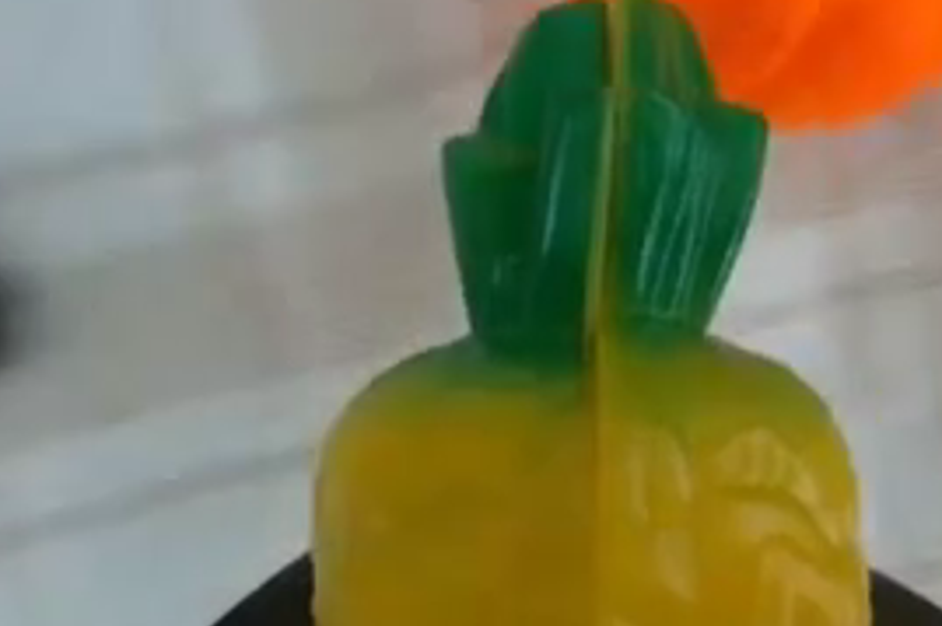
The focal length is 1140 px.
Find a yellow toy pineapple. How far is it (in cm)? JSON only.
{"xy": [593, 578], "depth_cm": 7.0}
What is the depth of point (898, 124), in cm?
13.6
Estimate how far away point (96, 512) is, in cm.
13.5
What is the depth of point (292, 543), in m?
0.139
